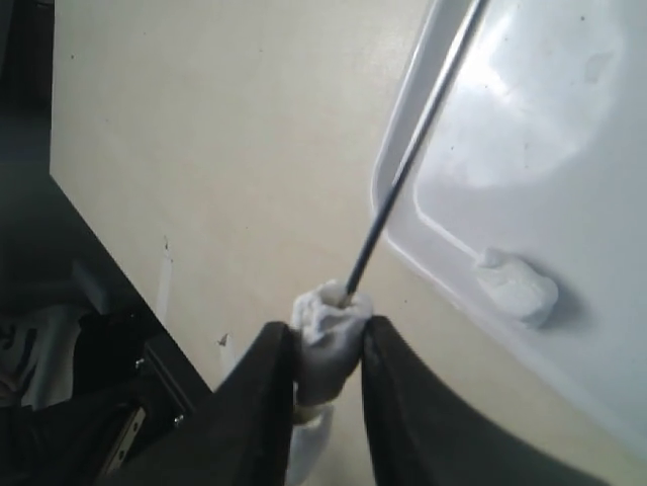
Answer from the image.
Does the camera see the skewer seen at (404, 172) at a greater distance than the tray seen at (526, 132)? (Y/N)
Y

What is the depth value of point (560, 290) in cm?
About 17.0 cm

Does point (397, 466) lie farther from the camera than point (555, 293)? (Y/N)
N

Guess how far point (535, 174) is from the lens. In cm, please.
About 17.5 cm

How far from the camera would you say point (528, 110) is in cm?
About 17.6 cm

Estimate the distance from the camera to point (242, 376). In cm, please.
About 8.9 cm

Give me the depth of point (411, 359). In cm, please.
About 9.5 cm

